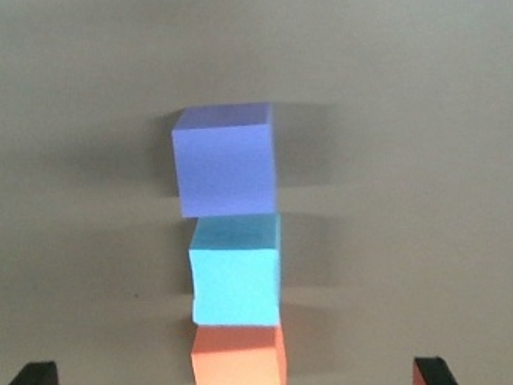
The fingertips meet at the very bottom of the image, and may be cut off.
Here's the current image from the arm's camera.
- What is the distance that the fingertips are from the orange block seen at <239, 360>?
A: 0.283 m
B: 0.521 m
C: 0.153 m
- A
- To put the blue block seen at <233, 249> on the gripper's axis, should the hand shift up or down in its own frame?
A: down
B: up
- A
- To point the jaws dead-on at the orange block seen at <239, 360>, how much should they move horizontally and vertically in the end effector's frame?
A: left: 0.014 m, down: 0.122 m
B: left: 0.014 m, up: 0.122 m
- A
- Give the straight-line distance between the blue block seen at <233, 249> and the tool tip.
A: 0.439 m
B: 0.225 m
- B
